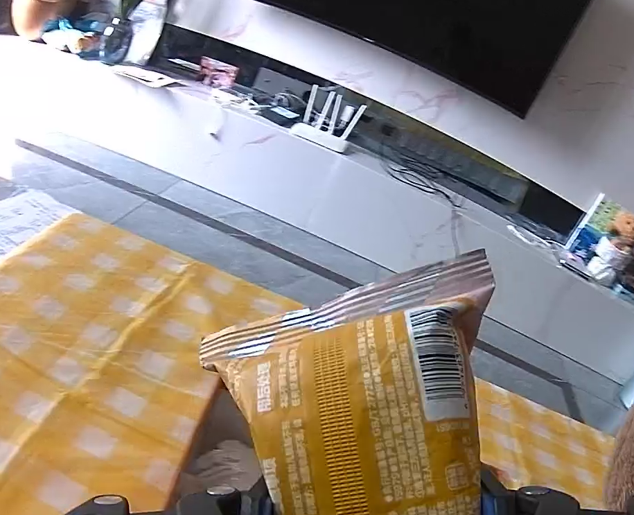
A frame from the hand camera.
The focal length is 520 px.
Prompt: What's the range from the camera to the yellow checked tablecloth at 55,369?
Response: Approx. 0.40 m

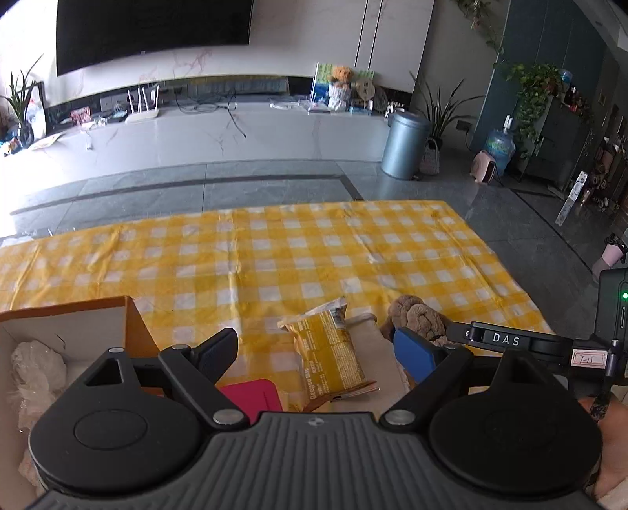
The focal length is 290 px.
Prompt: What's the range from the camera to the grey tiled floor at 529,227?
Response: Approx. 1.53 m

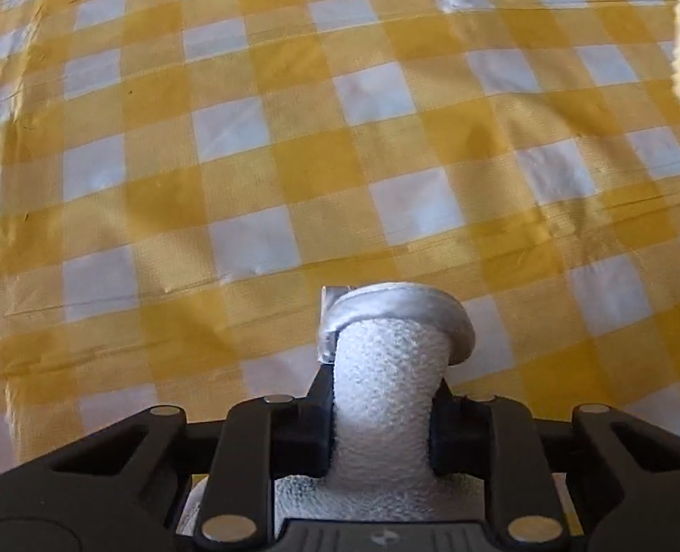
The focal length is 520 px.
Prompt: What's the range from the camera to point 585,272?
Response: Approx. 0.18 m

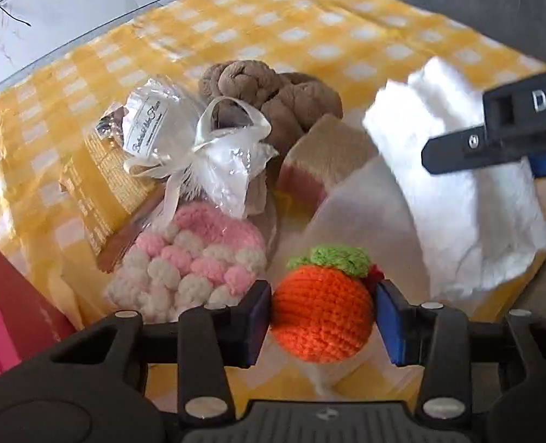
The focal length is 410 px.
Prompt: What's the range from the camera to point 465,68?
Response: Approx. 0.37 m

